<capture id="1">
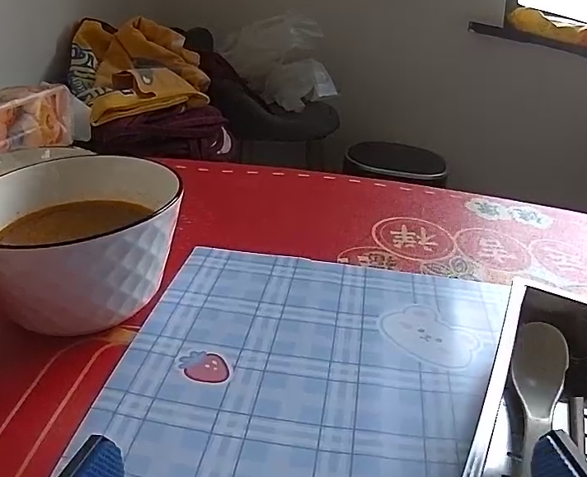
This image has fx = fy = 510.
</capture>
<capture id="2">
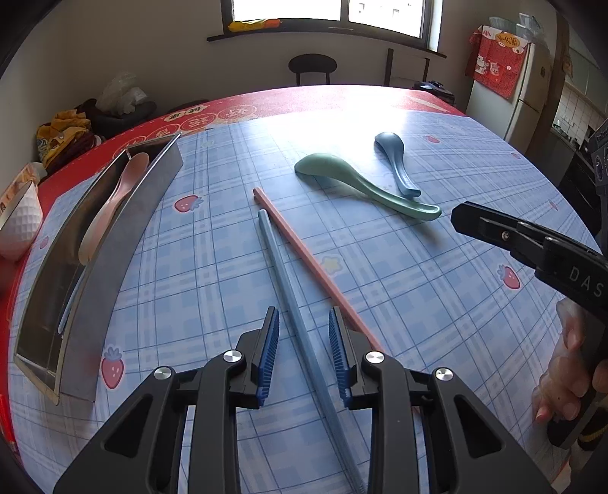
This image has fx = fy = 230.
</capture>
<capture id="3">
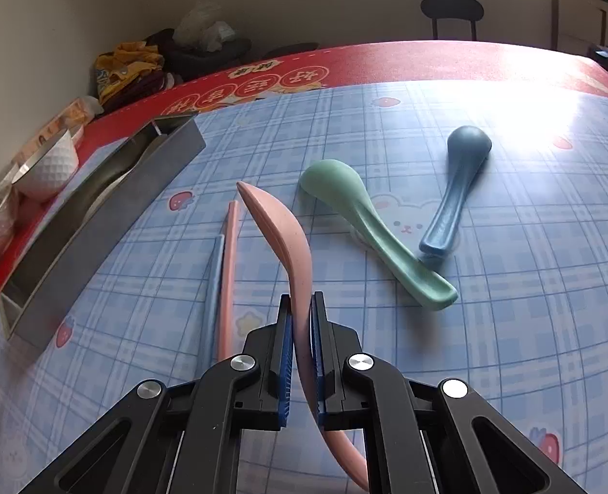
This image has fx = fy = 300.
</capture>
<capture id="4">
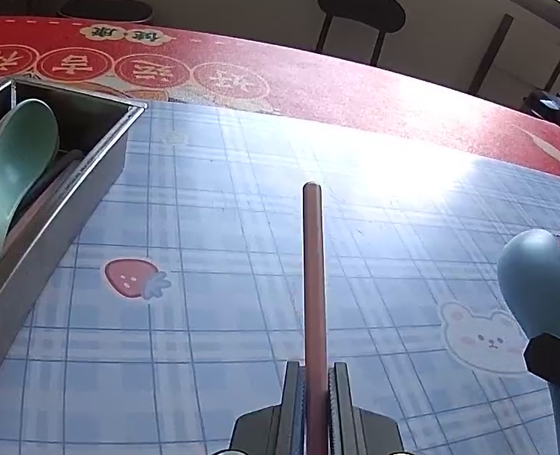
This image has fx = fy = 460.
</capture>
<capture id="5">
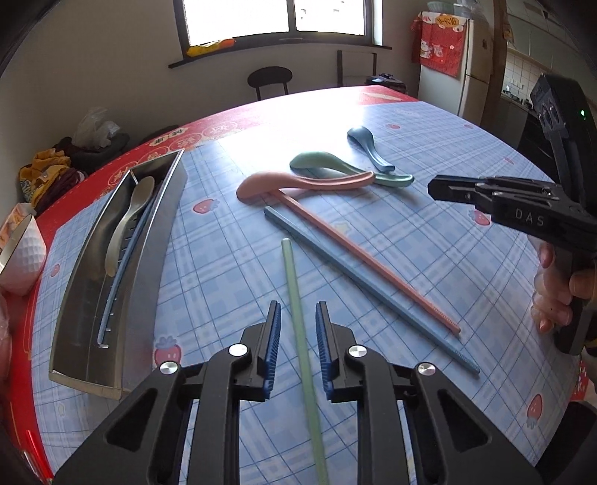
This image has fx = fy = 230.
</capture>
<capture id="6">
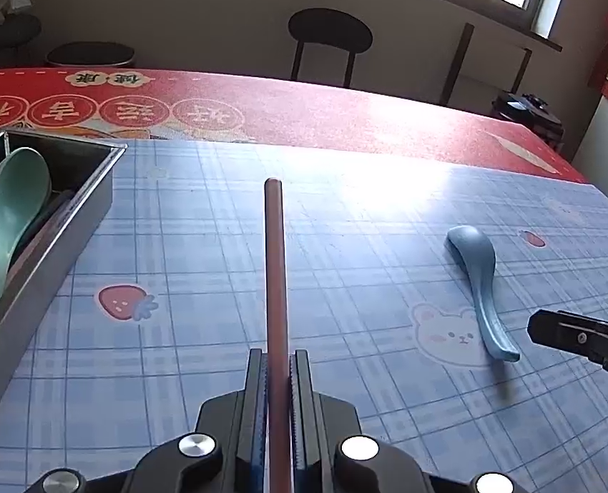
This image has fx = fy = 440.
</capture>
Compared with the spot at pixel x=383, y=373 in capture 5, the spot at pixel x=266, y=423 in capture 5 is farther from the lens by four centimetres.
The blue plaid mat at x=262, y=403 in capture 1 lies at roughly twenty-five centimetres from the camera.
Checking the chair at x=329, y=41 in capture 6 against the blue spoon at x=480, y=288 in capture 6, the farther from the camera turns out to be the chair.
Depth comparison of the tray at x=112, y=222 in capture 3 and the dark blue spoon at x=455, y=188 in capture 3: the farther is the tray.
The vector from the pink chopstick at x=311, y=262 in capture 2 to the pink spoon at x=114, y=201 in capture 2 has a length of twenty-one centimetres.
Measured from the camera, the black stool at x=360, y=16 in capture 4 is one hundred fifteen centimetres away.
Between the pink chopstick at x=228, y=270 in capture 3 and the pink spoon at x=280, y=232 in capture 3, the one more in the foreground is the pink spoon.
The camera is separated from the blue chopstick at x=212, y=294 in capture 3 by seventeen centimetres.
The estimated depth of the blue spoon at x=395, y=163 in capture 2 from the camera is twenty-three centimetres.
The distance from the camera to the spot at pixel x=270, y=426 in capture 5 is ten centimetres.
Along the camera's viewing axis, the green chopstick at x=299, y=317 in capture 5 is fifteen centimetres out.
